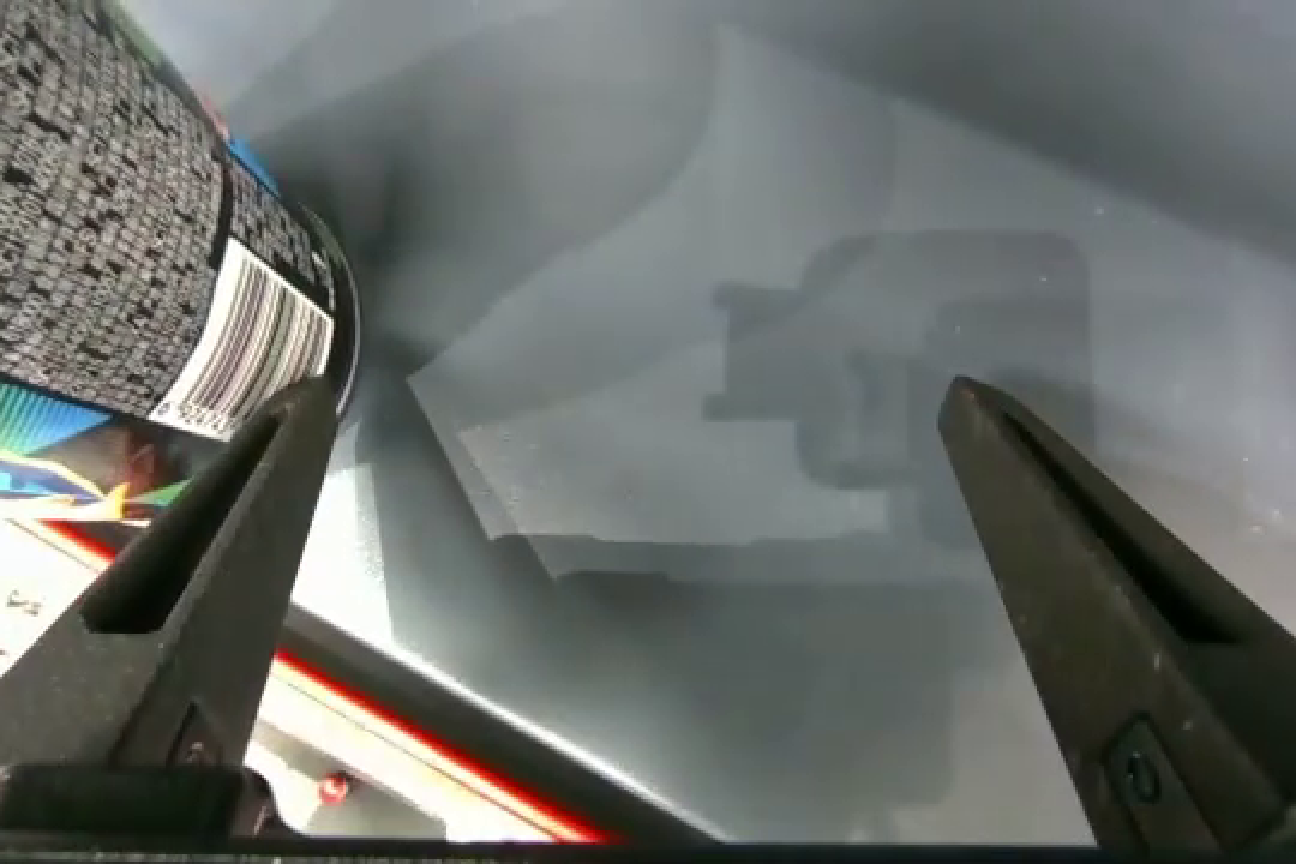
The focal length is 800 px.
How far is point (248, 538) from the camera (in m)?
0.09
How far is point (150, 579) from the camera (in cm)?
8.4
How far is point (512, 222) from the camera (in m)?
0.15
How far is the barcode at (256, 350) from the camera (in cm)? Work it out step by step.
True span ≈ 2.6 cm
Edges: (218, 435), (287, 282)
Span in the image = sqrt((287 - 218)^2 + (435 - 282)^2) = 168 px
Depth = focal length * true span / span in the image = 800 * 2.6 / 168 = 12.4 cm
